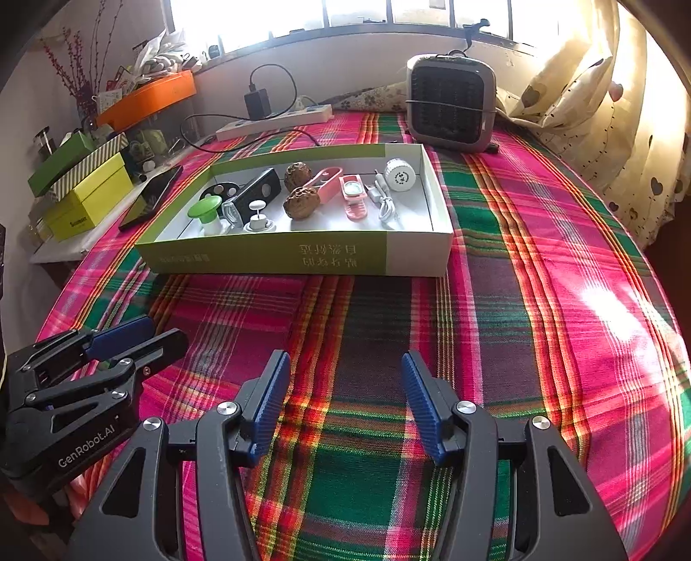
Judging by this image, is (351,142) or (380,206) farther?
(351,142)

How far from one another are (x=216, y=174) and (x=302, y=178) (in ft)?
0.415

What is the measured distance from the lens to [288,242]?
151mm

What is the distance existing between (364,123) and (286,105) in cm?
25.3

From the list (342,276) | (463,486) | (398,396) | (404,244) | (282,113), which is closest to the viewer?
(463,486)

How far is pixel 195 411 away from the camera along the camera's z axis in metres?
0.119

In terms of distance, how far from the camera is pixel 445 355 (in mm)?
127

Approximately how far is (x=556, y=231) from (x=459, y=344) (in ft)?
0.535

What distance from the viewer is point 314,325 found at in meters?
0.149

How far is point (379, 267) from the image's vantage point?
0.159m

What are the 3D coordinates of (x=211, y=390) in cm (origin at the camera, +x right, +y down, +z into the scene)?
(-7.3, 5.6, 12.7)

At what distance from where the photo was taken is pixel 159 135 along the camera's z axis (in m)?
0.436

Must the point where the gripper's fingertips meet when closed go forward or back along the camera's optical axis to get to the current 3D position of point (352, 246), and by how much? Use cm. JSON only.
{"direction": "forward", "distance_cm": 1.9}

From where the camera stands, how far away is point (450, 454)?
0.202 feet

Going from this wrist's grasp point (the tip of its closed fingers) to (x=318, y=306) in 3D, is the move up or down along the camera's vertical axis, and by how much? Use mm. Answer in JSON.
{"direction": "up", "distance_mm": 27}

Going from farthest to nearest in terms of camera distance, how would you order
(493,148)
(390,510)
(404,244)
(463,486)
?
(493,148), (404,244), (390,510), (463,486)

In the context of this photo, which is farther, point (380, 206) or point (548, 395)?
point (380, 206)

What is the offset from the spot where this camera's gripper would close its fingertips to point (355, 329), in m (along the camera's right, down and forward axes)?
(0.006, -0.015, 0.015)

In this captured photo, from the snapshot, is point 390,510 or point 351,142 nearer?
point 390,510

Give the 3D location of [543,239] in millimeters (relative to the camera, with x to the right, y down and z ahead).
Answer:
(169, -42, 174)

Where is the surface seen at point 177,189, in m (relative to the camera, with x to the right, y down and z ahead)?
(-0.252, -0.153, 0.327)

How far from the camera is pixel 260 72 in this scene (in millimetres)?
458

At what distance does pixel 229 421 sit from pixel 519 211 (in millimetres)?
265

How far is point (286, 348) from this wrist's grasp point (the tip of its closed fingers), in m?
0.035

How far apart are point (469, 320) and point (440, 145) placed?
10.61 inches

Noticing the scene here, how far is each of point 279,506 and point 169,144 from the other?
725 mm

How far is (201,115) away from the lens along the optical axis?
530 mm
